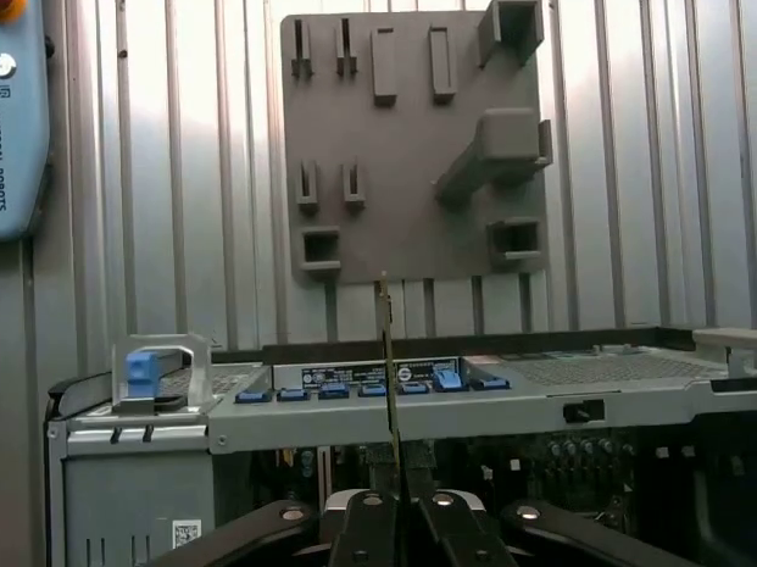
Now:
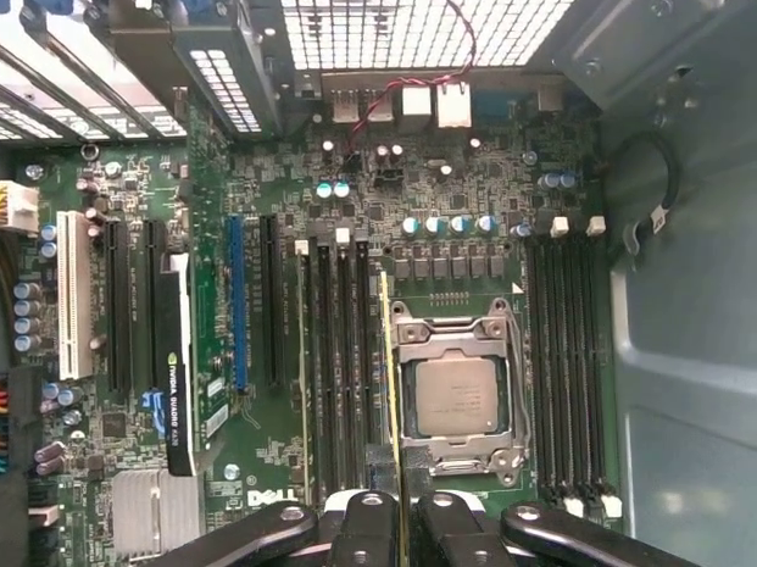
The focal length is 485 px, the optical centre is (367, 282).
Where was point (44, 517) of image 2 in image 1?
out of view
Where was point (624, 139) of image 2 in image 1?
hidden
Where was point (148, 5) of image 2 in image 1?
hidden
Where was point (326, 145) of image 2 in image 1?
hidden
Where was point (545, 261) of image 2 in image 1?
[647, 468]
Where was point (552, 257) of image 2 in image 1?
[653, 466]
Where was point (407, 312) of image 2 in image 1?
hidden
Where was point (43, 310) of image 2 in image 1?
hidden
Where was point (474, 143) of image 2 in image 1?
hidden
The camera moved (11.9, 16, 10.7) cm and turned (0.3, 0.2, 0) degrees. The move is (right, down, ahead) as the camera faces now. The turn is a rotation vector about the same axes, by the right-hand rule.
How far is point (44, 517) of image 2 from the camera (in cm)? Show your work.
Same point in image 1: out of view, so can't triangulate
Depth by eye ≈ 24.4 cm
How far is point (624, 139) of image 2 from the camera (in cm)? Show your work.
Same point in image 1: hidden, so can't triangulate
Depth by eye ≈ 24.6 cm
